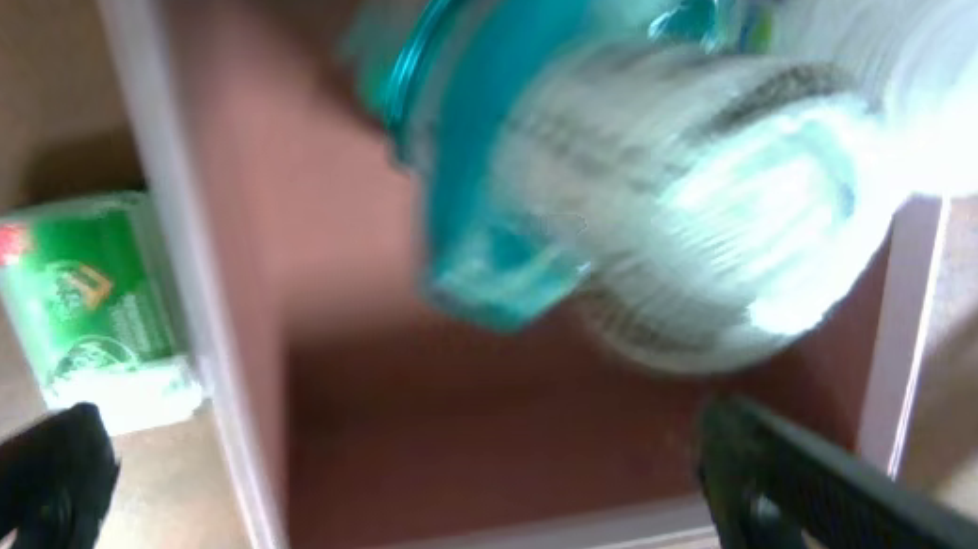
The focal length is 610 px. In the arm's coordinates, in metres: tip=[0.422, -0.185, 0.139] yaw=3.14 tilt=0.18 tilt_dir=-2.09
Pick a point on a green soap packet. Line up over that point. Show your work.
Green soap packet: pixel (74, 250)
Spot straight below the gripper: (376, 189)
Gap right in the picture ≈ -0.103 m
Gap up in the picture ≈ -0.014 m
Picture right, in the arm's axes = (cos(yaw), sin(yaw)) = (cos(3.14), sin(3.14)) = (-1.000, 0.002)
Picture up, in the arm's axes = (-sin(yaw), cos(yaw)) = (-0.002, -1.000)
Move = gap right × picture right + gap up × picture up = -0.103 × (-1.000, 0.002) + (-0.014) × (-0.002, -1.000) = (0.103, 0.014) m
New position = tip + move = (0.422, -0.185) + (0.103, 0.014) = (0.525, -0.171) m
Distance to move = √(0.103² + 0.014²) = 0.104 m
Lined up to begin with (within 0.02 m)? 0.104 ≥ 0.02, so no
